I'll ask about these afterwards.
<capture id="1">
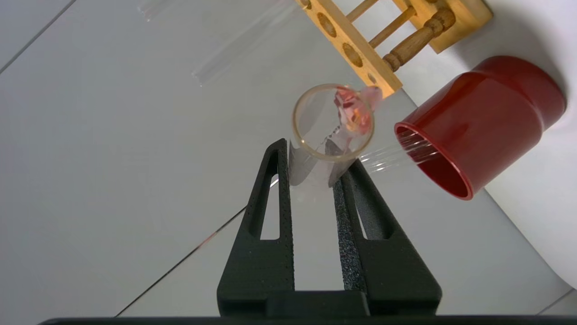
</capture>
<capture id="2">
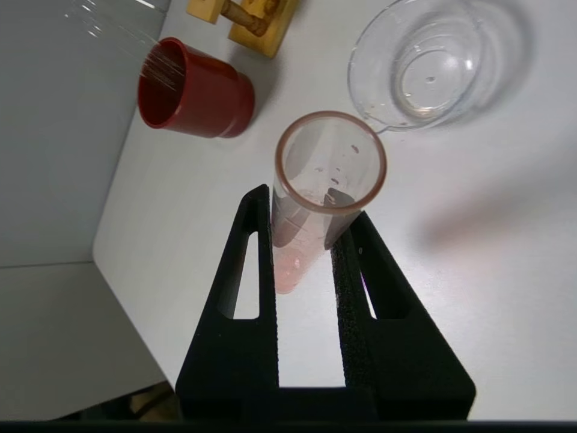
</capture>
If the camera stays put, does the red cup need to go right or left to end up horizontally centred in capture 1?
left

